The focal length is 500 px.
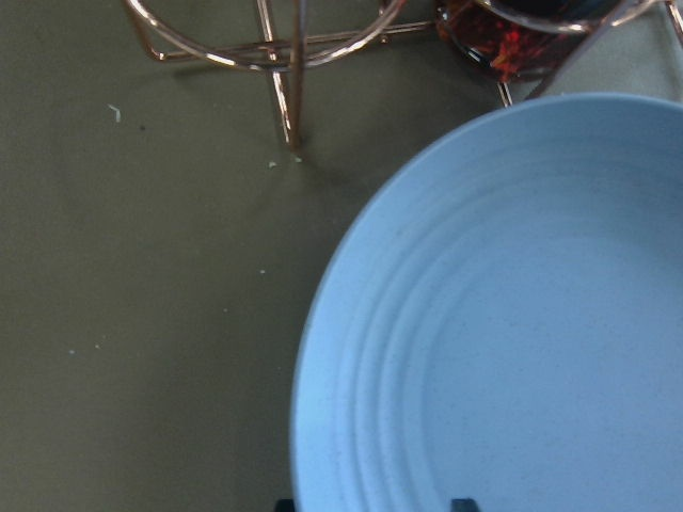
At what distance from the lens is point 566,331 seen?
0.602 feet

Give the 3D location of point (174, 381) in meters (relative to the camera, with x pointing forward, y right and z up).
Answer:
(0.170, -0.057, -0.042)

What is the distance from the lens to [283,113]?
190 millimetres

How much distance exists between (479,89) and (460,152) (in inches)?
1.90

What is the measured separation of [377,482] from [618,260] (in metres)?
0.124

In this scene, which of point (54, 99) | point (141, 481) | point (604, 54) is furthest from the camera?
point (604, 54)

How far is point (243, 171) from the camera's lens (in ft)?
0.610

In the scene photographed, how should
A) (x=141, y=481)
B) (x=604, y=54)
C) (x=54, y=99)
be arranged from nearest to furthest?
(x=141, y=481), (x=54, y=99), (x=604, y=54)

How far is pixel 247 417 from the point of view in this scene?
6.69 inches

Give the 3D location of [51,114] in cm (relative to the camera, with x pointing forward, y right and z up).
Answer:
(18.3, -10.7, 5.3)

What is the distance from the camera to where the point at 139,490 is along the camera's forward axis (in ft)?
0.532

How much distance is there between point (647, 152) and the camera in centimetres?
18.4

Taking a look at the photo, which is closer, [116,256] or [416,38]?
[116,256]

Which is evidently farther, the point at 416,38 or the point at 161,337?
the point at 416,38

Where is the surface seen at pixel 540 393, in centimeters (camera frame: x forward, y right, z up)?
(17.8, 7.1, -4.8)

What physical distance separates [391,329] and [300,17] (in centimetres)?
10.3

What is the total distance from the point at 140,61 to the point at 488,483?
0.200 m

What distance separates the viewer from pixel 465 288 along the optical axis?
0.182 m

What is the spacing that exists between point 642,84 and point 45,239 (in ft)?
0.806

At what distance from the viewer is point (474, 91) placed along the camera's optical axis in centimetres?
20.2

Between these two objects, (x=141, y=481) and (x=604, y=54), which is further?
(x=604, y=54)

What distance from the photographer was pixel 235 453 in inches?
6.59

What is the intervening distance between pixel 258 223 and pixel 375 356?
6.4 cm
